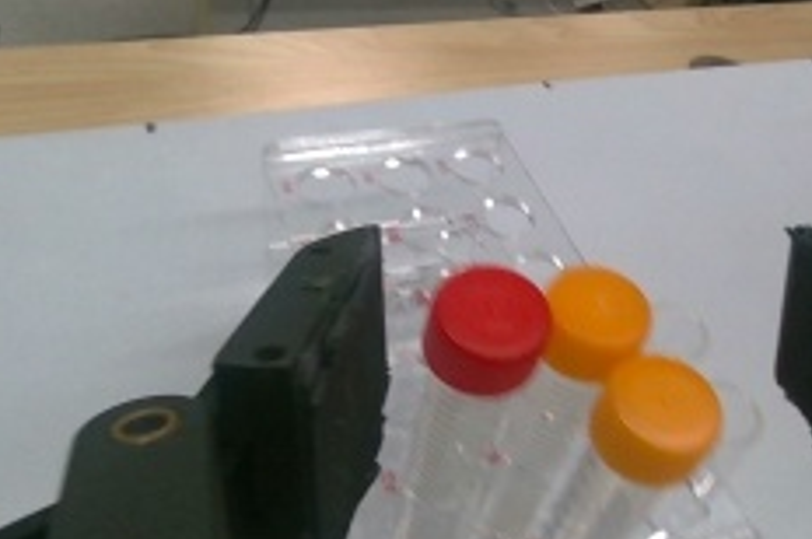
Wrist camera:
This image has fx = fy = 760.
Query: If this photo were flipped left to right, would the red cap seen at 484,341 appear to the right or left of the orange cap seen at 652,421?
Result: Right
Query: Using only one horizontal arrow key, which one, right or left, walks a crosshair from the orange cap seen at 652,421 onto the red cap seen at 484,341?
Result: Left
